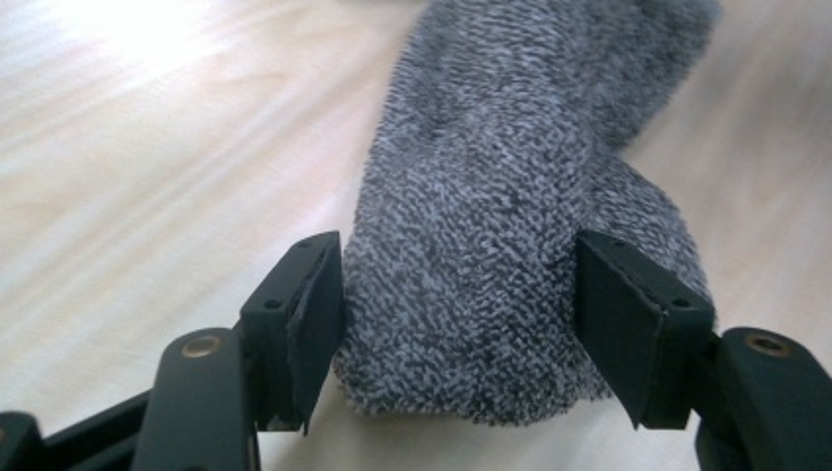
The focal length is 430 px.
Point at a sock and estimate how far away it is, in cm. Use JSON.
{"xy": [511, 224], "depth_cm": 8.3}
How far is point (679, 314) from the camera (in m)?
0.062
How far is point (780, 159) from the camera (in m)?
0.186
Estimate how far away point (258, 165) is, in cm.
14.0
